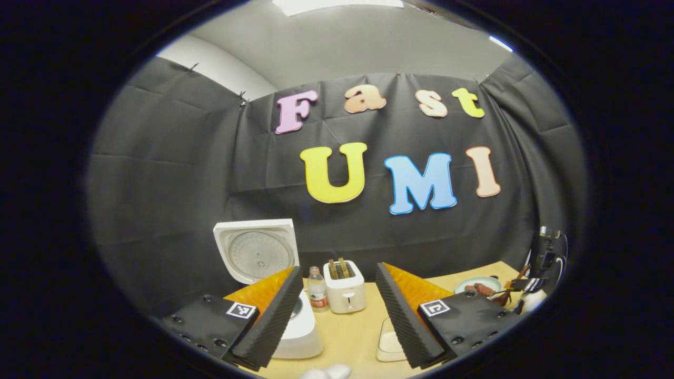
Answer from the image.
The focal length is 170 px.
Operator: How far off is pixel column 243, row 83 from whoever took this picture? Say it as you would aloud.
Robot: One hundred fifty-three centimetres
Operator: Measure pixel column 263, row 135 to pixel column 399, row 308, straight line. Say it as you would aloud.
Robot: One hundred fifteen centimetres
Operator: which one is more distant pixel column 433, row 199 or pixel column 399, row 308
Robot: Pixel column 433, row 199
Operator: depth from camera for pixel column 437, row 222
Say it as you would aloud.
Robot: Seventy-three centimetres
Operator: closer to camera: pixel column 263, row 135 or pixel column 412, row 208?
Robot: Pixel column 412, row 208
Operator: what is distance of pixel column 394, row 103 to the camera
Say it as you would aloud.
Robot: Eighty-two centimetres
